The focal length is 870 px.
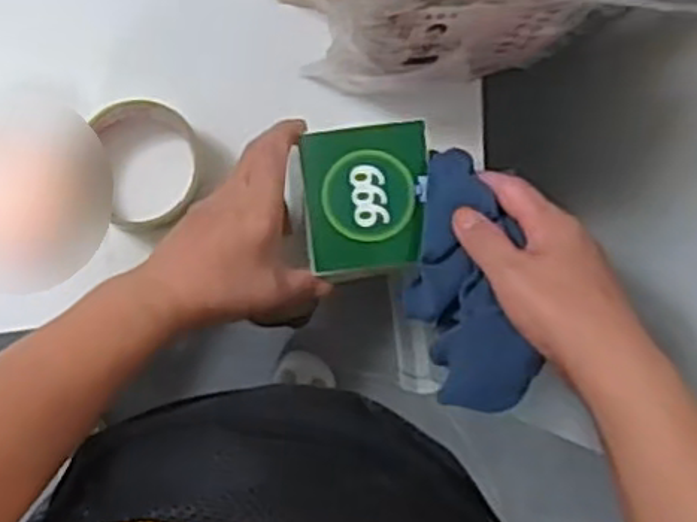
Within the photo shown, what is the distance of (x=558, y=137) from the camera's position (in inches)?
25.44

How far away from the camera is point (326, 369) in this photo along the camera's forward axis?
53.22 inches

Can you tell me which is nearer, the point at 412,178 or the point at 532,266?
the point at 532,266

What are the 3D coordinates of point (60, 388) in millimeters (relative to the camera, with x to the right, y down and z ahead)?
(-130, 59, 379)

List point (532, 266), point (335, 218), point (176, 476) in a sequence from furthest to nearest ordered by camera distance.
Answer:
point (335, 218), point (532, 266), point (176, 476)

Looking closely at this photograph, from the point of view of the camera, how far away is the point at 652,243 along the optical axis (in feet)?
2.03

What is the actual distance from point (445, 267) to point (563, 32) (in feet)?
0.48

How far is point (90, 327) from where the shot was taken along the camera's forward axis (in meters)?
0.41

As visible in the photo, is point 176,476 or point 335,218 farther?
point 335,218

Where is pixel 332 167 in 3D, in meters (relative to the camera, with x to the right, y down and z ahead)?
(-0.013, -0.056, 0.535)

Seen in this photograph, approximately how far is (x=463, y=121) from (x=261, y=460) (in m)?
0.30

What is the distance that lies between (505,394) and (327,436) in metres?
0.14

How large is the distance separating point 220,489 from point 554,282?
0.20 metres

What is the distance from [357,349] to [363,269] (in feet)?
2.75

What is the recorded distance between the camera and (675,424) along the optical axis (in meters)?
0.44

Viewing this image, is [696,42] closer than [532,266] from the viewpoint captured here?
No

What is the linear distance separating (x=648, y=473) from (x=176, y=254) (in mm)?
244

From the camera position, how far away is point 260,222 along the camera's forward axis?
1.628 ft

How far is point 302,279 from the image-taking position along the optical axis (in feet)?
1.72

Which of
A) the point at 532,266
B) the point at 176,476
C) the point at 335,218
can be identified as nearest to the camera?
the point at 176,476

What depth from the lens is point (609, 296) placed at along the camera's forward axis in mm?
476

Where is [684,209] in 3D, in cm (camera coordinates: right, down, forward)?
(19.2, -3.2, 59.6)

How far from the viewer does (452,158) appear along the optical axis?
54.7cm
